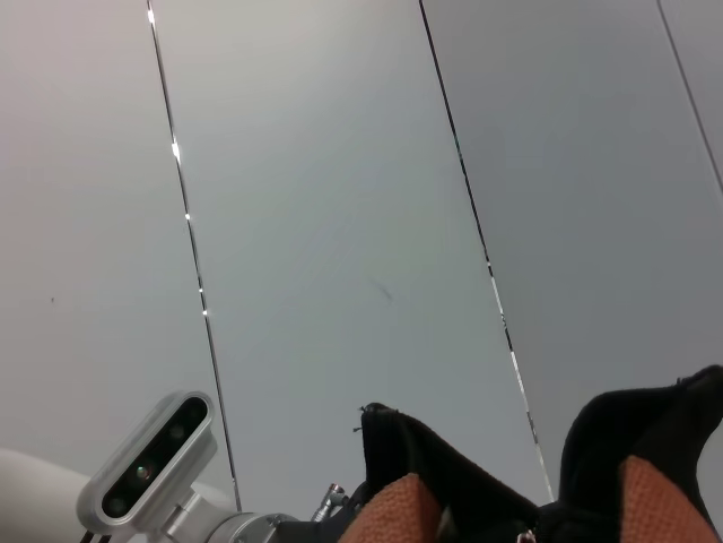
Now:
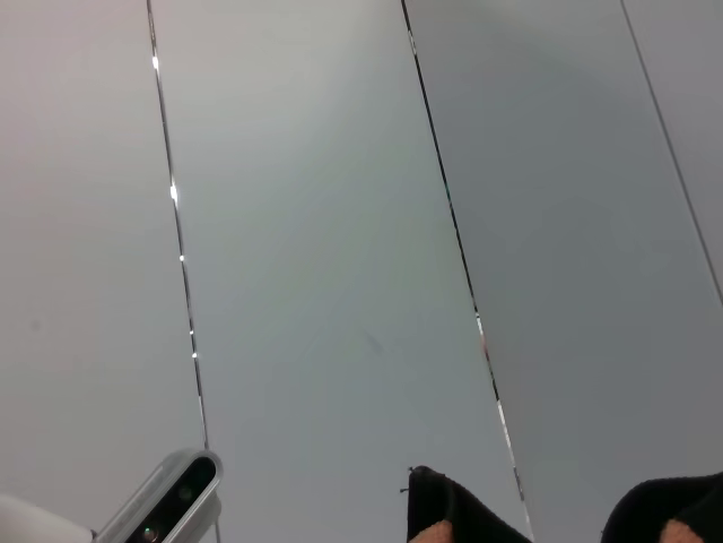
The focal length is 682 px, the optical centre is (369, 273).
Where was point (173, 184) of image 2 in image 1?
[175, 142]
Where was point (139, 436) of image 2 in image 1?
[154, 392]
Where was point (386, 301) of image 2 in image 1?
[395, 252]
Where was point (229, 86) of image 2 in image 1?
[227, 37]
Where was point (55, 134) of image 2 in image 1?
[53, 93]
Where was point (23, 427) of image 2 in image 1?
[39, 387]
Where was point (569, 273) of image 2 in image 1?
[580, 216]
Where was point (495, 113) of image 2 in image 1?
[501, 54]
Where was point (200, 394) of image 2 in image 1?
[212, 350]
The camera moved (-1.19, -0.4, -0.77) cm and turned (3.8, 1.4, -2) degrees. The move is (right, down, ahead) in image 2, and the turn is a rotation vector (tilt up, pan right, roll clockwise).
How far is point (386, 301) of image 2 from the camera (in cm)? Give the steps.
Same point in image 1: (395, 252)
Lens distortion: small
With the camera's turn undone = (395, 252) rotated by (-3.8, -1.4, 2) degrees = (378, 298)
Shift in x = 378 - 386 = -8 px, too small to triangulate
Estimated depth ≈ 94.9 cm
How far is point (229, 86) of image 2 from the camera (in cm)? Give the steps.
Same point in image 1: (227, 37)
Lens distortion: small
With the camera's turn undone = (227, 37) rotated by (-3.8, -1.4, 2) degrees = (220, 81)
Shift in x = 220 - 229 = -9 px, too small to triangulate
Estimated depth ≈ 95.0 cm
